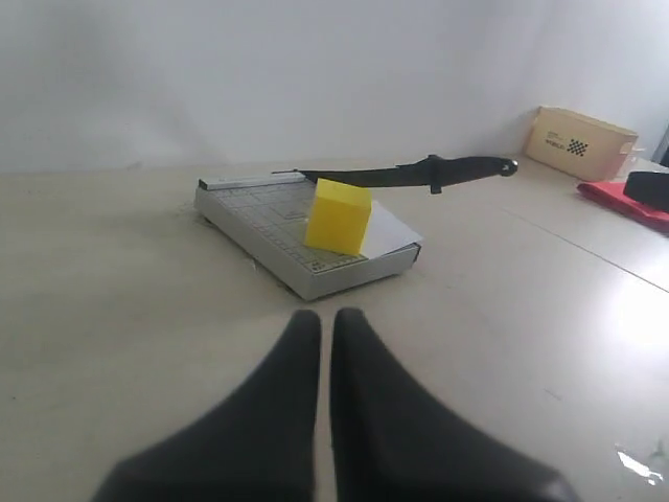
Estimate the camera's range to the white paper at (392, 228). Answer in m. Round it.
The camera is 0.64 m from the white paper at (392, 228).
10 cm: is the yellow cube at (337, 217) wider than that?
no
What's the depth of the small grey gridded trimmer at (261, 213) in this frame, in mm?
Depth: 597 mm.
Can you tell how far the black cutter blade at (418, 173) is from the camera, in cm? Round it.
Roughly 61 cm.
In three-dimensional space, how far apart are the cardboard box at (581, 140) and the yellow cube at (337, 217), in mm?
Roughly 1031 mm in a straight line.
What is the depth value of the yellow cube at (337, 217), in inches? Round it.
Roughly 21 in.
